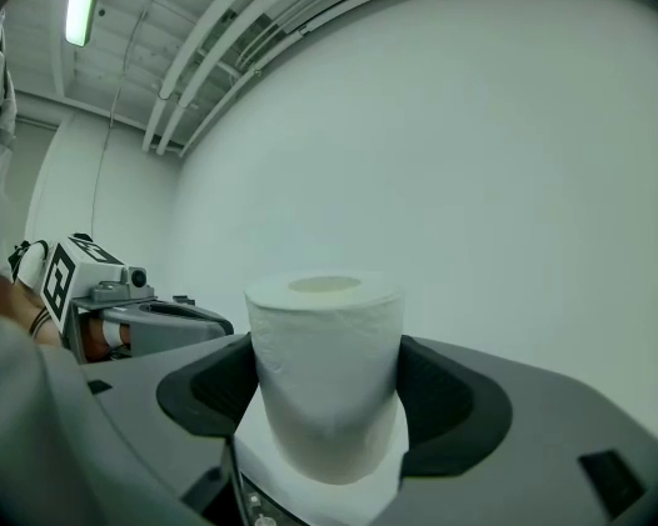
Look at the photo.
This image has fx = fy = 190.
Prompt: Of the white toilet paper roll and the spot at pixel [233, 264], which has the smaller depth?
Response: the white toilet paper roll

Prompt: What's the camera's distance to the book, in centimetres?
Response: This image doesn't seem to have a book in it.

Prompt: For this image, determine the depth of the spot at pixel [273, 76]. Measure in centimetres.
Response: about 76.1 centimetres

Prompt: Depth to the spot at pixel [465, 289], please. Measure in centimetres.
Response: about 31.0 centimetres

